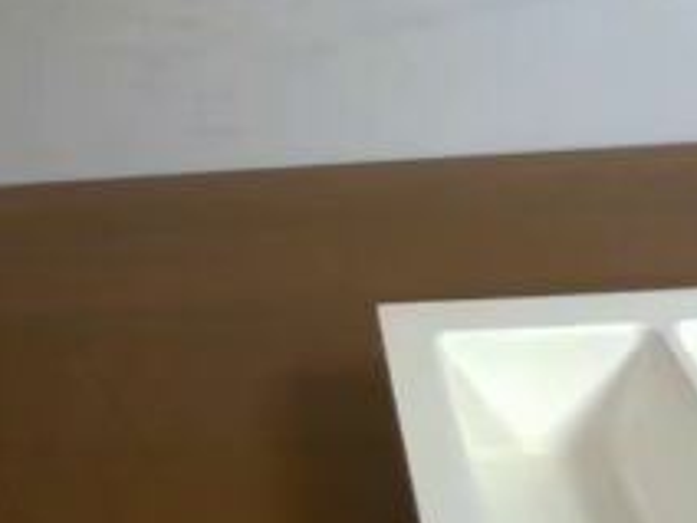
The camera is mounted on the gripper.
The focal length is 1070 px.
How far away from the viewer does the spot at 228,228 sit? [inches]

About 21.8in.

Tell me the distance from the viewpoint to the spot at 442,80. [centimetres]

Depth: 60.7cm.

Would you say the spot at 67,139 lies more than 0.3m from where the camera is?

yes

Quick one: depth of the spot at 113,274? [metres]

Somewhere near 0.512m.

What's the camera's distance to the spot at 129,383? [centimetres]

Roughly 43.1cm.

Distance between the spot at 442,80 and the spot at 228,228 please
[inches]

Roughly 5.9in in a straight line.

